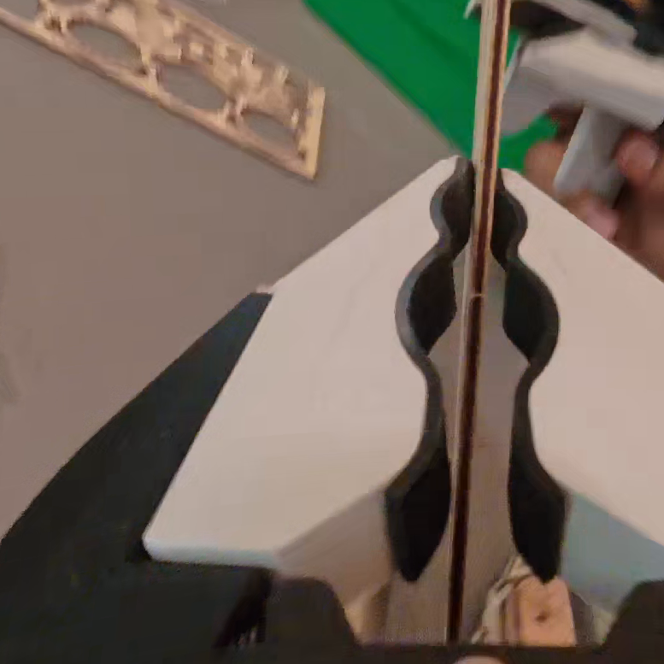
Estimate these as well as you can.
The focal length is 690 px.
How far is the spot at column 112, row 122 from where the picture was taken? (Unit: cm) Answer in JSON. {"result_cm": 30.7}
Between the spot at column 360, row 369 and the spot at column 516, row 367, what's the distance? (Unit: cm) Answer in JSON. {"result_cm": 28.7}
Of the spot at column 516, row 367 and the spot at column 19, row 637, which sits deeper in the scene? Answer in JSON. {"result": "spot at column 516, row 367"}
Quick one: depth of the spot at column 414, row 493? (Unit: cm) Answer in JSON. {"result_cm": 7.3}
How far off is the spot at column 112, row 122 from the spot at column 414, row 493? (Unit: cm) Answer in JSON. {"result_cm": 27.4}
how far away is the spot at column 360, row 369 from the camera in this shot
(Unit: cm) Answer in JSON. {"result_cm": 8.7}
